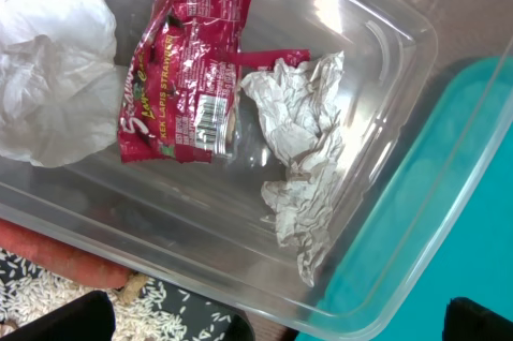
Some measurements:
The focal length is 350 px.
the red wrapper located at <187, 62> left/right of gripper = Left.
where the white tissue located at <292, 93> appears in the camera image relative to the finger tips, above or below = Above.
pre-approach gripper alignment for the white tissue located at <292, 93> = 0.8 centimetres to the right and 3.1 centimetres up.
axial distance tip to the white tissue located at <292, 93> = 14.1 centimetres.
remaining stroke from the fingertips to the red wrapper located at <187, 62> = 13.8 centimetres.
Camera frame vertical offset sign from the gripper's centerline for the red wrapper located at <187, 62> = Up.
